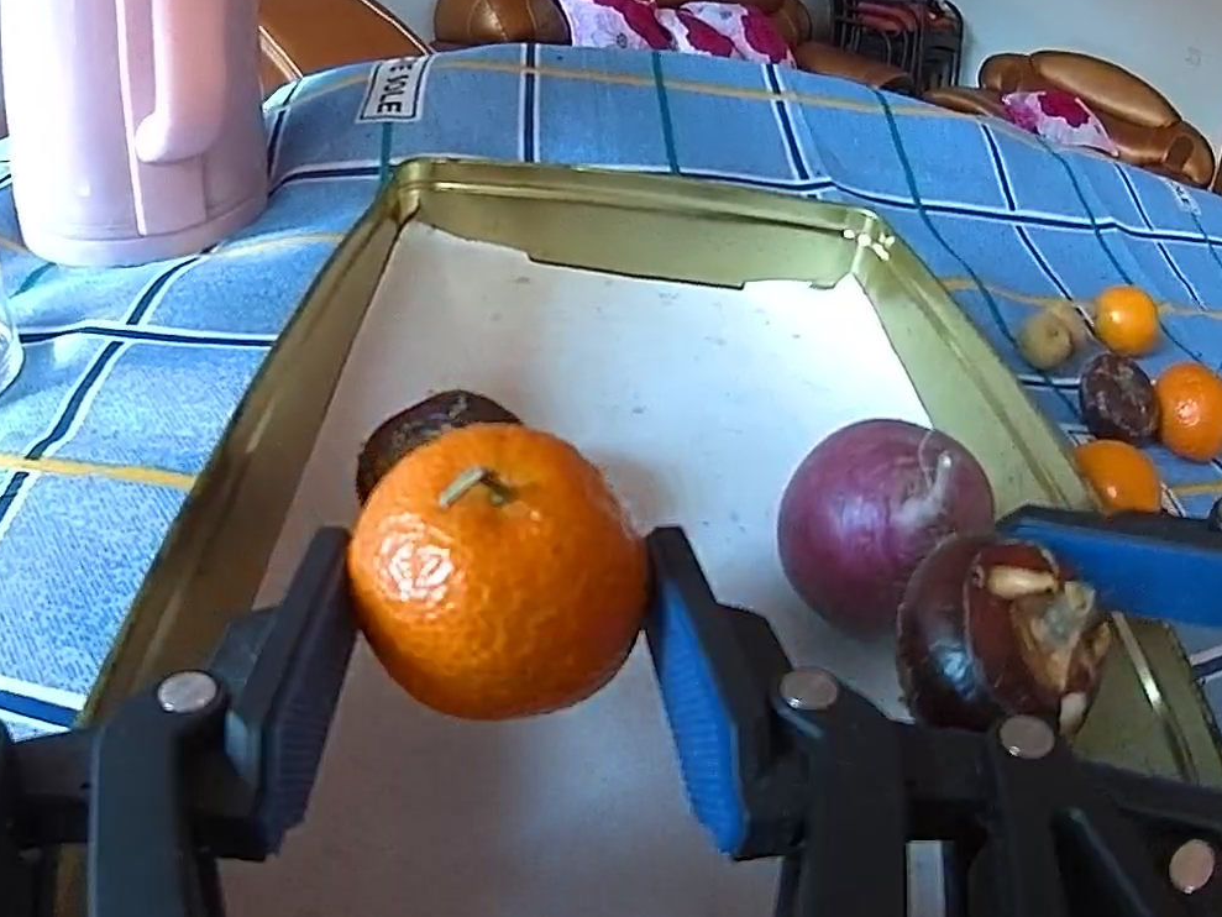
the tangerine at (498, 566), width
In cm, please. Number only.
4.0
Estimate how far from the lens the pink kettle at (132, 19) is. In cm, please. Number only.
25.1
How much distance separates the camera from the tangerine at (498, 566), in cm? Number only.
9.4
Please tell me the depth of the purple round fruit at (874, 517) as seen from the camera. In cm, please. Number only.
13.8
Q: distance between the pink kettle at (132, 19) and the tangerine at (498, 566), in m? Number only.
0.266
